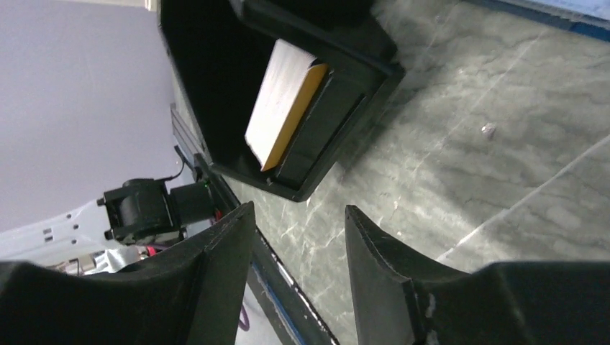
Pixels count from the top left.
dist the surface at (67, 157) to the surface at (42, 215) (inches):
5.7
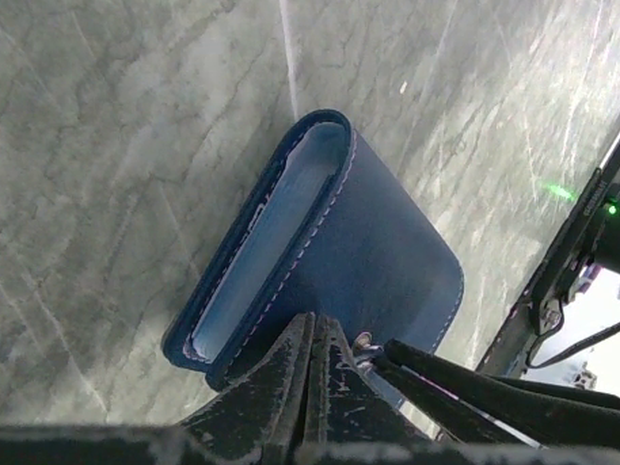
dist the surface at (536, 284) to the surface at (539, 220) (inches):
2.8
